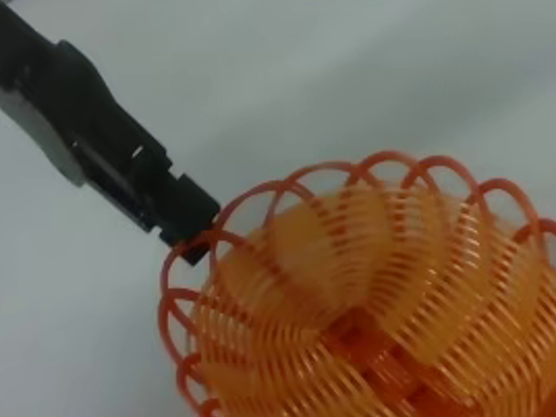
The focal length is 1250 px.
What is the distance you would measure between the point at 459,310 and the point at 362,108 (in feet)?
0.534

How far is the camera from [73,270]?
0.577m

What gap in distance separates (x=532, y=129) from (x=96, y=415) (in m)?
0.208

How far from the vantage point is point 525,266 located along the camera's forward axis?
414 mm

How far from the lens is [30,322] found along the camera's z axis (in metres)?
0.562

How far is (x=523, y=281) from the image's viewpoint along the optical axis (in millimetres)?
413

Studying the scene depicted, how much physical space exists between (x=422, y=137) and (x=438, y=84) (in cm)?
3.6

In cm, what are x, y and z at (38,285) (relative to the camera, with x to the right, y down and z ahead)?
(-11.0, 3.5, 58.2)

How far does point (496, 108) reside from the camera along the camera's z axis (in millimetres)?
526

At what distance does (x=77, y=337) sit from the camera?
1.764 feet

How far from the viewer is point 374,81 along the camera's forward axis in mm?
581

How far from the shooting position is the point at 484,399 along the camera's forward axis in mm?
395

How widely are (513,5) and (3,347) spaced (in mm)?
278

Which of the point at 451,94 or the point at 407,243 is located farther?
the point at 451,94

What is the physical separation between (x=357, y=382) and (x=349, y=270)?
0.165ft

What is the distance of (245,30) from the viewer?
2.216ft

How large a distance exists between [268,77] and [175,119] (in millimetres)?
53

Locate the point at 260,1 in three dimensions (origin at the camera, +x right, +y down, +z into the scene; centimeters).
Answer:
(-1.0, -11.5, 69.3)

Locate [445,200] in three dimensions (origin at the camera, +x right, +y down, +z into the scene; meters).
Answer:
(0.060, -0.003, 0.448)

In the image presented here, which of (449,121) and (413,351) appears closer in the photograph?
(413,351)
